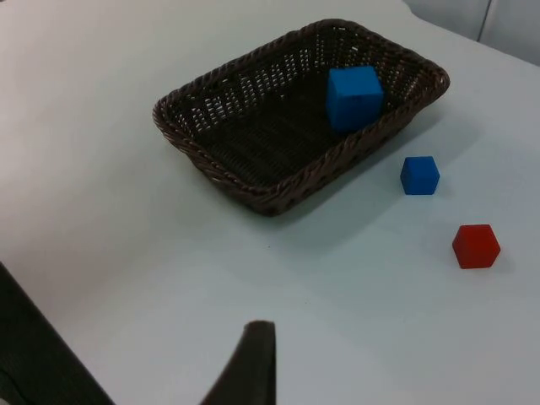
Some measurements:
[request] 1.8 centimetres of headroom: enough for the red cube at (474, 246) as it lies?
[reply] No.
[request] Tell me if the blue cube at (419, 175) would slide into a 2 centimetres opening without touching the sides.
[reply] No.
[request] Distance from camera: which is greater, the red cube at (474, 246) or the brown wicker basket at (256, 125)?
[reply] brown wicker basket
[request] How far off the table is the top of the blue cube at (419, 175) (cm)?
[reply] 2.9
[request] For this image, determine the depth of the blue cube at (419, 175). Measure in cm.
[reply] 52.2
